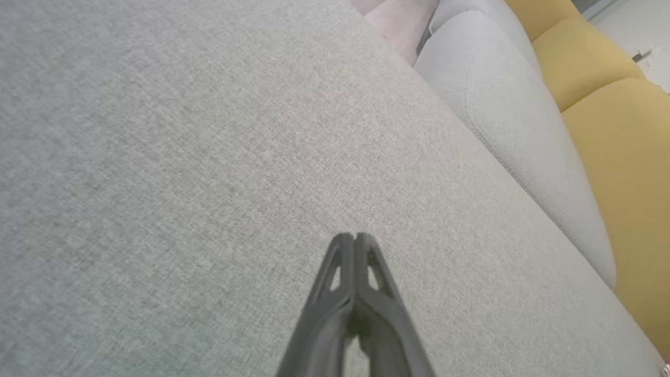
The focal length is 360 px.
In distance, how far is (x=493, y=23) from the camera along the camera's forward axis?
4.409 ft

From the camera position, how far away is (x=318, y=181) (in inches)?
7.82

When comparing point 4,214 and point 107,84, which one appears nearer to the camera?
point 4,214

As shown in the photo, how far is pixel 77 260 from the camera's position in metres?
0.120

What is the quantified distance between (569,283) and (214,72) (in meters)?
0.374

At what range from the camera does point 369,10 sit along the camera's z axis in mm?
1625

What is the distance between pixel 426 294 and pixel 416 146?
0.417 feet

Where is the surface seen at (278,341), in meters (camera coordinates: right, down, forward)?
(-0.023, 0.063, 0.144)

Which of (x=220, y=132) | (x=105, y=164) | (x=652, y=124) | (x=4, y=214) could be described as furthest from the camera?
(x=652, y=124)

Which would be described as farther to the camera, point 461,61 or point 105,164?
point 461,61

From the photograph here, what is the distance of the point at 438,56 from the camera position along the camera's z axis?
1.035 m

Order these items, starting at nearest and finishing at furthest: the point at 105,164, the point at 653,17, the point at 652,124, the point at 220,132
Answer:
the point at 105,164 < the point at 220,132 < the point at 652,124 < the point at 653,17

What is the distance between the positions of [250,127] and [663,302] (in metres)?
0.899

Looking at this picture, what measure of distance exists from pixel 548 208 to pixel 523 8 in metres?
2.321

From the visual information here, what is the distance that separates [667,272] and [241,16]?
940mm

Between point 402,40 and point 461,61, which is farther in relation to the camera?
point 402,40

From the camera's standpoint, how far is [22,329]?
0.344 ft

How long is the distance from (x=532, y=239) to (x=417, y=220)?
18.2 centimetres

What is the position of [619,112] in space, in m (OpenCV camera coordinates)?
(1.014, -0.274, 1.225)

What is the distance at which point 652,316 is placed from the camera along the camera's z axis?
26.37 inches

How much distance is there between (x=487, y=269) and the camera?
25.7 centimetres

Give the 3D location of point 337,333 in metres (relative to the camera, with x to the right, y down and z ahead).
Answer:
(0.001, 0.029, 0.070)

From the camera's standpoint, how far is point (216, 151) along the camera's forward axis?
0.558 feet
